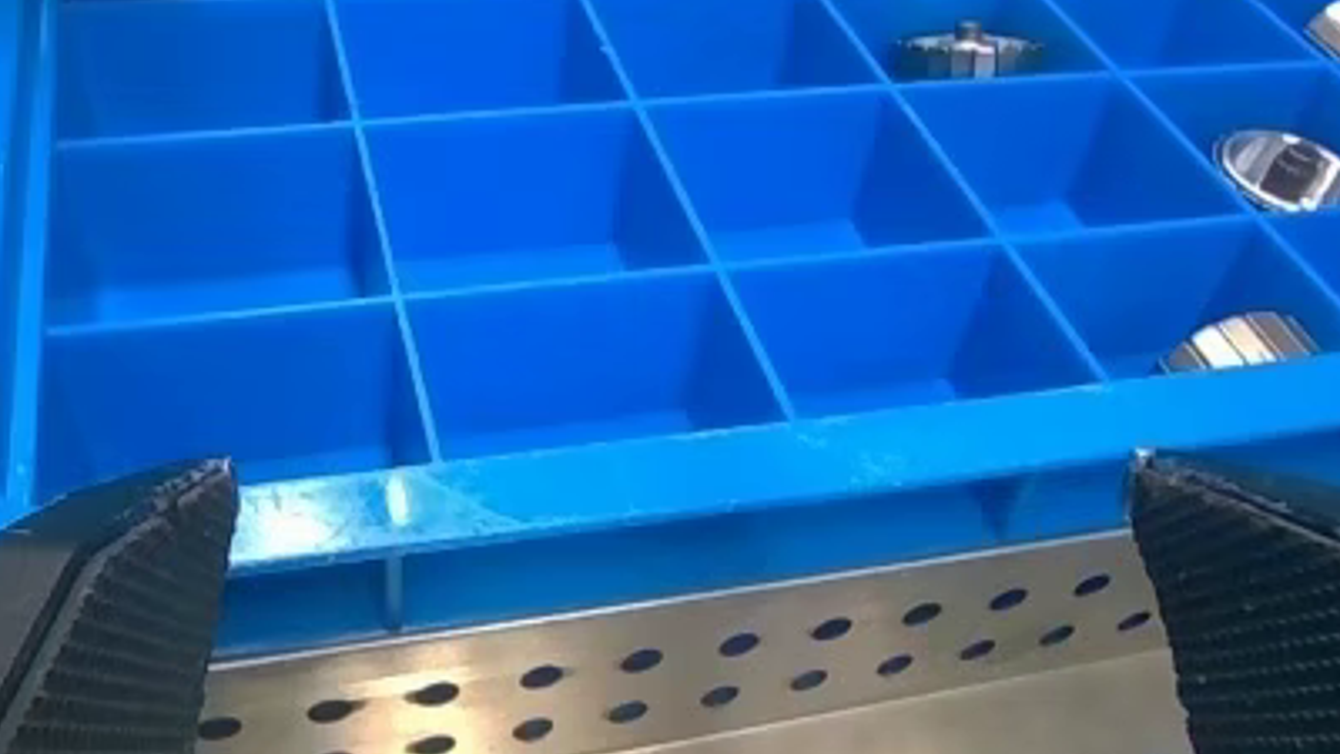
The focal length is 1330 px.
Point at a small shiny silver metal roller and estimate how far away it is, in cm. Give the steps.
Position in the image: (1257, 333)
Edges: (1174, 348), (1307, 332)
Apparent span = sqrt((1307 - 1174)**2 + (348 - 332)**2) = 134 px
Actual span ~ 2.5 cm
Distance from the camera = focal length * actual span / apparent span = 1330 * 2.5 / 134 = 24.8 cm
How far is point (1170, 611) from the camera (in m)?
0.099
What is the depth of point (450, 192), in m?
0.273
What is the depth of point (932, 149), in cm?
27.6
